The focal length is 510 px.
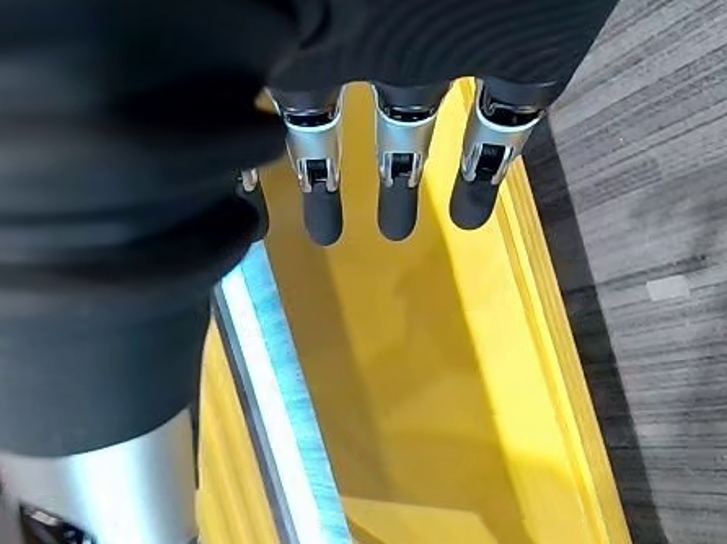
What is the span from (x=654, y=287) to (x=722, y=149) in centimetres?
14.0

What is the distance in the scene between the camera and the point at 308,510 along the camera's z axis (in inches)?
39.43

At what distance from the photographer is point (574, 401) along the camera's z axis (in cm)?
43.0

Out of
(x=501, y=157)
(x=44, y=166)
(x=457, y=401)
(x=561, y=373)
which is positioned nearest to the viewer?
(x=44, y=166)

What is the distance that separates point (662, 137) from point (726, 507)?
37.7 centimetres

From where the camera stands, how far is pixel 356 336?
61.3 cm

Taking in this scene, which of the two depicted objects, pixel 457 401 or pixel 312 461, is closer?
pixel 457 401

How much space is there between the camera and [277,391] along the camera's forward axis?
1.040 meters

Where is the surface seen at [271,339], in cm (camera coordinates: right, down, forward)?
(-18.3, 13.6, 101.6)

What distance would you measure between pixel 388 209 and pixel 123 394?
0.420ft

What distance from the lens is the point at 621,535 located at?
436 mm

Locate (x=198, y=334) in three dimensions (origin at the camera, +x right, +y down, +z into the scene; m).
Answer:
(-0.022, 0.008, 0.068)

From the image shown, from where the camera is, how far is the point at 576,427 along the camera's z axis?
42.6 cm

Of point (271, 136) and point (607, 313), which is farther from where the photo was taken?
point (607, 313)

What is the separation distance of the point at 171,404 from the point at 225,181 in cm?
3.1

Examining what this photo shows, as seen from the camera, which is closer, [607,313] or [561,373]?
[561,373]

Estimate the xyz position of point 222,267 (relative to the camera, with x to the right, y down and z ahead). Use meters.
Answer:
(-0.017, 0.000, 0.063)

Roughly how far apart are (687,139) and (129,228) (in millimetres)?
560

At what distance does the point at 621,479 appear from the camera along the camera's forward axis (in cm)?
56.6

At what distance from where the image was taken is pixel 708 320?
491mm

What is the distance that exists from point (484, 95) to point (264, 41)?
77mm

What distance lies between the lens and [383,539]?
65.1cm

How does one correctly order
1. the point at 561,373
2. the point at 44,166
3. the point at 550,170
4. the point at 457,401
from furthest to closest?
the point at 550,170 > the point at 457,401 > the point at 561,373 > the point at 44,166
